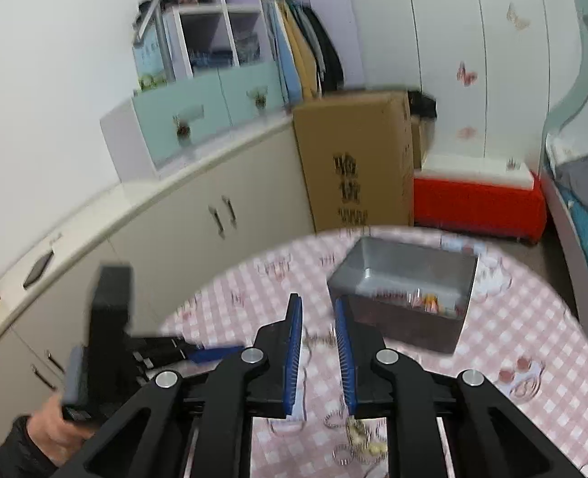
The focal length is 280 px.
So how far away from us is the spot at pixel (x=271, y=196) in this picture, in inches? Approximately 45 in.
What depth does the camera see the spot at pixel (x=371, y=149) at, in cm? Around 103 cm.
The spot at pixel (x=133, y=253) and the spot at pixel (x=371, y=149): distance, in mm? My estimate is 907 mm.
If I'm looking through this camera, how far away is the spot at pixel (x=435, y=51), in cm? Looks like 115 cm.
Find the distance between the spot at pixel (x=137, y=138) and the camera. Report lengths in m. I'd estimate 0.78 m.
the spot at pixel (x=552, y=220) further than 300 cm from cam No
